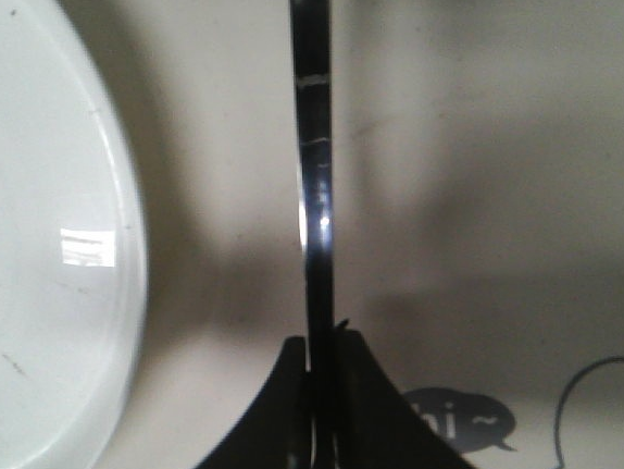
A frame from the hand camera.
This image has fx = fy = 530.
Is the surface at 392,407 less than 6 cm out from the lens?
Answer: No
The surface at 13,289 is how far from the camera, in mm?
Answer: Estimated at 140 mm.
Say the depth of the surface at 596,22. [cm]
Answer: About 11.6 cm.
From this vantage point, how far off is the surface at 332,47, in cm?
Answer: It's 12.1 cm away.
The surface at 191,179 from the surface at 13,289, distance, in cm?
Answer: It's about 5.7 cm.
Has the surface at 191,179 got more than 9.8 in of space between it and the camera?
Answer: No
